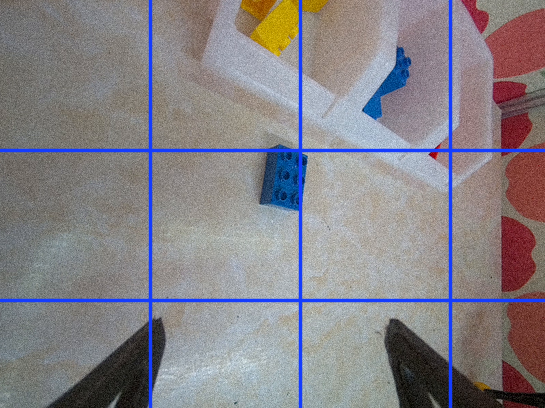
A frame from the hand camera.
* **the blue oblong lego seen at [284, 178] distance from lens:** 190mm
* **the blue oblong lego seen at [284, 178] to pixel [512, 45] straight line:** 628mm
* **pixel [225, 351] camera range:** 180mm
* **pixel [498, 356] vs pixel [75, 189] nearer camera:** pixel [75, 189]
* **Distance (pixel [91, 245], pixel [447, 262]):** 486mm
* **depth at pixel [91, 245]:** 138mm
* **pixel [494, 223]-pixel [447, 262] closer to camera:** pixel [447, 262]
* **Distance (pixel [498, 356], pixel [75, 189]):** 798mm
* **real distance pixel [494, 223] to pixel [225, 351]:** 663mm
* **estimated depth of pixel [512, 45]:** 462mm
